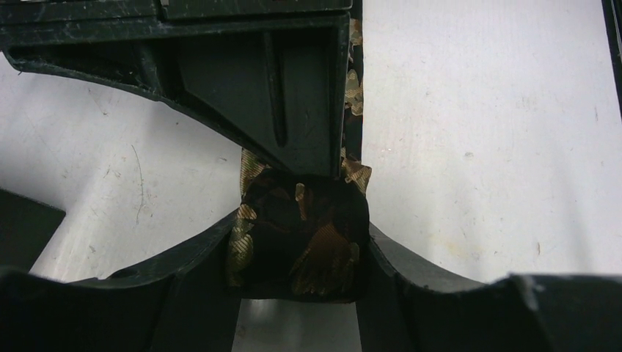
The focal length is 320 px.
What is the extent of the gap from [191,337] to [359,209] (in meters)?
0.063

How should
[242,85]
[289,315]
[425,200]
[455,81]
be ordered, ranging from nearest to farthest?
1. [242,85]
2. [289,315]
3. [425,200]
4. [455,81]

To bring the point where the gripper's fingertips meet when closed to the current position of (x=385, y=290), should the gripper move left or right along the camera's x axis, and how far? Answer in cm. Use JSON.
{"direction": "right", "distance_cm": 2.3}

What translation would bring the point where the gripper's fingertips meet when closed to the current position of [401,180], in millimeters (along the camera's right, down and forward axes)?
(53, -16, 16)

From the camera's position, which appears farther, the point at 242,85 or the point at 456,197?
the point at 456,197

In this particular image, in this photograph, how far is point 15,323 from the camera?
0.119 ft

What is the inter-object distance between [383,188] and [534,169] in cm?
8.7

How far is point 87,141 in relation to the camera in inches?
6.36

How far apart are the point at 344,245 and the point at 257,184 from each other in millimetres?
37

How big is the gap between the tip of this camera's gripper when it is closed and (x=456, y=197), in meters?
0.084

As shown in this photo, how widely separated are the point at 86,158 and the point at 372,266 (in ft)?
0.495

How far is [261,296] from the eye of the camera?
0.345 feet

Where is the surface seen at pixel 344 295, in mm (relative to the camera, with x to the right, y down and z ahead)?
(12, 38, 105)

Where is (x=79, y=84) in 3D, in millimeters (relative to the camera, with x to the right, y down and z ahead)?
(-126, -52, 172)

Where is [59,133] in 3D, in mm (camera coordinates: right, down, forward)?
(-129, -24, 162)

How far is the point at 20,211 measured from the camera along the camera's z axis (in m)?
0.124

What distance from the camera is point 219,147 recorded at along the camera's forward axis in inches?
6.49

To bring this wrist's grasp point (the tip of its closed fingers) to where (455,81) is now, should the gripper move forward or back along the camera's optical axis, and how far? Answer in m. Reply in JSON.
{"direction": "forward", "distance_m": 0.040}

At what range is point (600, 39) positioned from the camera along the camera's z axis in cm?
20.7

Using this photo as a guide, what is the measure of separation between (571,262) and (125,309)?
19.4 centimetres

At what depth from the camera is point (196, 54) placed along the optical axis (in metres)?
0.095

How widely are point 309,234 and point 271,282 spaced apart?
0.065ft

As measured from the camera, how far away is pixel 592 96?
0.629ft

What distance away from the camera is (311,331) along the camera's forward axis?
139mm

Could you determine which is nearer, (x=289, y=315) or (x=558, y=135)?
(x=289, y=315)

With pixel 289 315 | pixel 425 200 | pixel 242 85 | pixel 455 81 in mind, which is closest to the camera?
pixel 242 85
